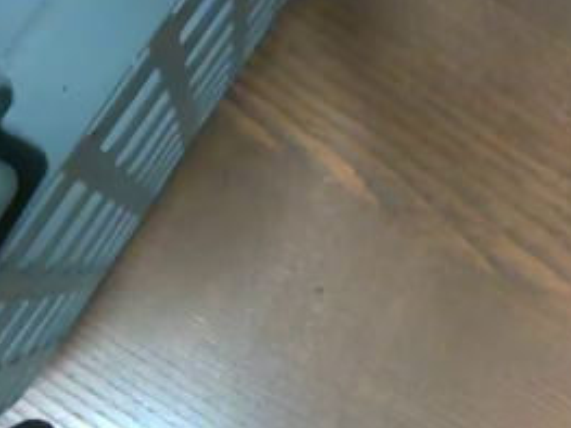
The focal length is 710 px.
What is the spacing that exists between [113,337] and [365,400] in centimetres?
13.3

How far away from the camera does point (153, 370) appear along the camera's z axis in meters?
0.374

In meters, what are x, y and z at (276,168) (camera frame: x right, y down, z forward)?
(-0.003, -0.025, 0.388)

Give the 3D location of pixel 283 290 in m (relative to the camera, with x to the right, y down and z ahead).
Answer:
(0.000, 0.040, 0.380)

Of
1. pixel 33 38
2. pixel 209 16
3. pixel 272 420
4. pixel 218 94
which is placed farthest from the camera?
pixel 272 420

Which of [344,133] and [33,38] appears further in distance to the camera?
[344,133]

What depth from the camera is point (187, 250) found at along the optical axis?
1.254 ft

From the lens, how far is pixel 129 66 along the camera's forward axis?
16.7 centimetres

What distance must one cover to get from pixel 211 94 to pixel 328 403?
0.172 m

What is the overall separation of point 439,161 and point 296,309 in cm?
11.4

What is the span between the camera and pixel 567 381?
0.373 metres

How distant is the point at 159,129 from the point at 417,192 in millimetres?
186

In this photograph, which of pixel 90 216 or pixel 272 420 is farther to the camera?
pixel 272 420

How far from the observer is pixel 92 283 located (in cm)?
32.2

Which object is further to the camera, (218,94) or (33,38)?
(218,94)

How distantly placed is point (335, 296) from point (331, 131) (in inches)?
3.56

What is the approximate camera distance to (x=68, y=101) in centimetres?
16.5

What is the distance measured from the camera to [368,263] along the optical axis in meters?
0.381

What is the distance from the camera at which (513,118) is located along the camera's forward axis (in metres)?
0.392

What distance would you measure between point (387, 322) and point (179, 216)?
0.407 ft

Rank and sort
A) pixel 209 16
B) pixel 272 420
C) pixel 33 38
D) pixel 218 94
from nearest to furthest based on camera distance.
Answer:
1. pixel 33 38
2. pixel 209 16
3. pixel 218 94
4. pixel 272 420

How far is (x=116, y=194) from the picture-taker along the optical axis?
0.244m

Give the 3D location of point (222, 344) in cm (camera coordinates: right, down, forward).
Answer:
(-3.1, 6.8, 37.6)
